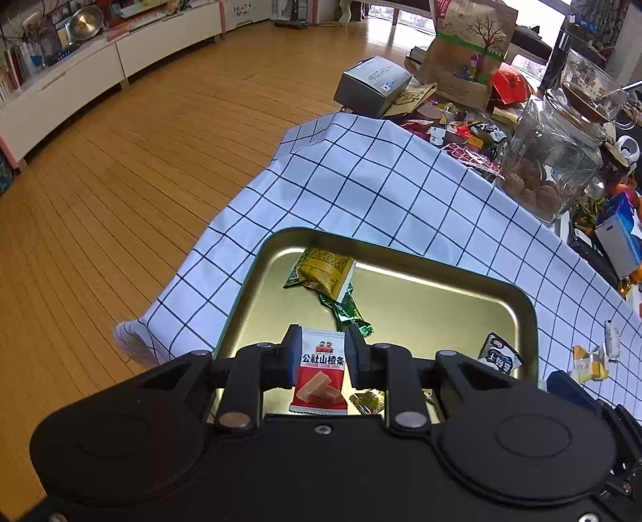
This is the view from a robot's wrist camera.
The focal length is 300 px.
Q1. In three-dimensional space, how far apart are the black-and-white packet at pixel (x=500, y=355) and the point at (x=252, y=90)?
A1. 127.1 cm.

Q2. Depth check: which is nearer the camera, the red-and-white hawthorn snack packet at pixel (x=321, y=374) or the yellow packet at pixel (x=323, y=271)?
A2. The red-and-white hawthorn snack packet.

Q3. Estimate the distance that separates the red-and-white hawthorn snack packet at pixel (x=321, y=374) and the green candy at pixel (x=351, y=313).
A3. 6.5 cm.

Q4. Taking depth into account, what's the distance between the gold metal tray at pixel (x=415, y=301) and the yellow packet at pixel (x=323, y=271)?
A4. 10.4 cm.

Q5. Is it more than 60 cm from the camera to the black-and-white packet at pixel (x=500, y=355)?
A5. No.

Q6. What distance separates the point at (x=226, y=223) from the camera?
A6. 33.9 cm.

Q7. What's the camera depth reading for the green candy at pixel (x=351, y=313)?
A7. 27.9 cm.

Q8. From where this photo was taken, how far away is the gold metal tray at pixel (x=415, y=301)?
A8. 30.4 cm.

